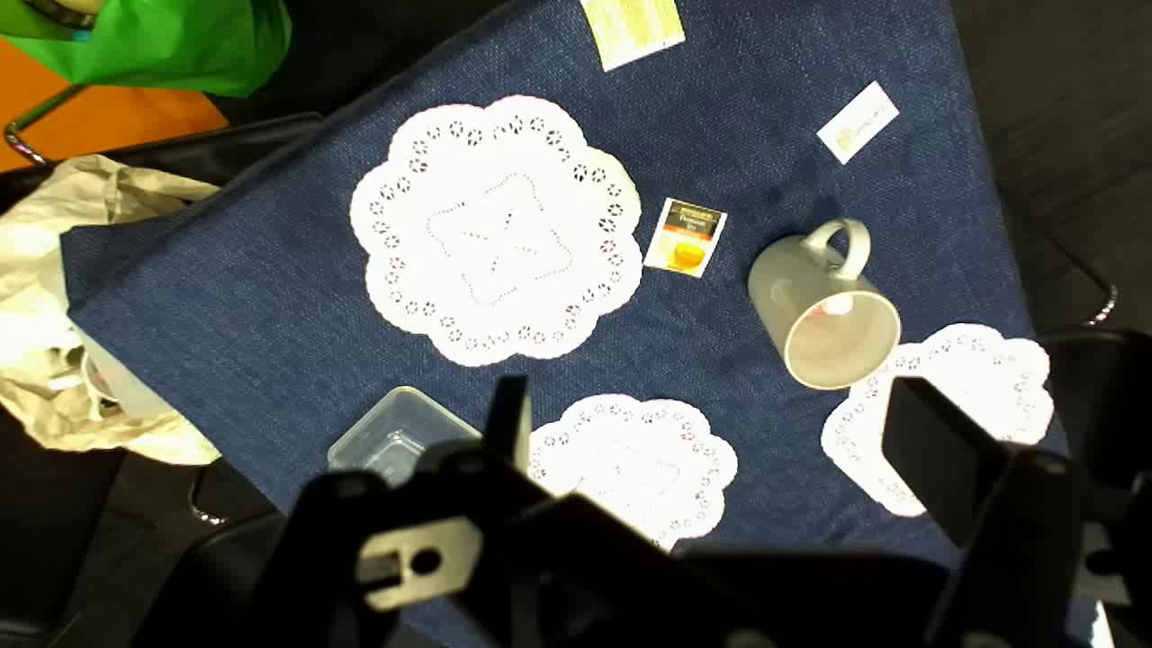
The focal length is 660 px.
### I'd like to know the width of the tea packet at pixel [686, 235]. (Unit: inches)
Close to 2.2 inches.

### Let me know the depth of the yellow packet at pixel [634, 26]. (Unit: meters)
It's 0.491 meters away.

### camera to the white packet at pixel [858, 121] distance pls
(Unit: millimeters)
It's 542 millimeters away.

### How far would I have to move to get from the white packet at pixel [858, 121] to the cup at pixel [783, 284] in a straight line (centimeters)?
Around 14.8 centimeters.

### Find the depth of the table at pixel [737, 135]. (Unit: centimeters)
Somewhere near 54.1 centimeters.

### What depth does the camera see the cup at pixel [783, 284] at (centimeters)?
It's 53.7 centimeters away.

